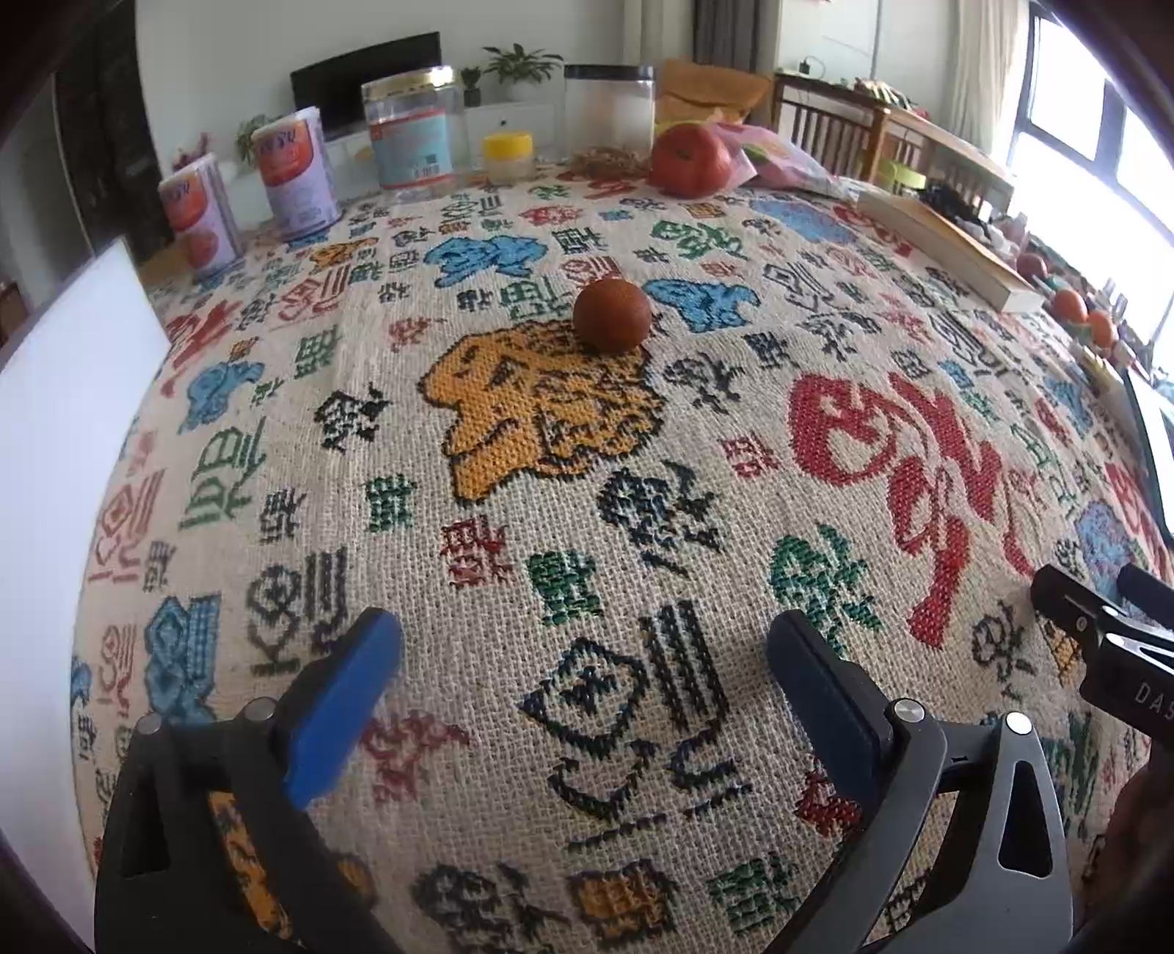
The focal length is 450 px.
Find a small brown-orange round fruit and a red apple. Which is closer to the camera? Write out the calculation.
Small brown-orange round fruit: pixel (613, 312), depth ≈ 16.5 cm
Red apple: pixel (690, 157), depth ≈ 27.7 cm
Comparison: 16.5 < 27.7
Answer: small brown-orange round fruit
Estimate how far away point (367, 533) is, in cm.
13.0
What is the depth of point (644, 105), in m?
0.30
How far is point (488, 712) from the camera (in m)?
0.10
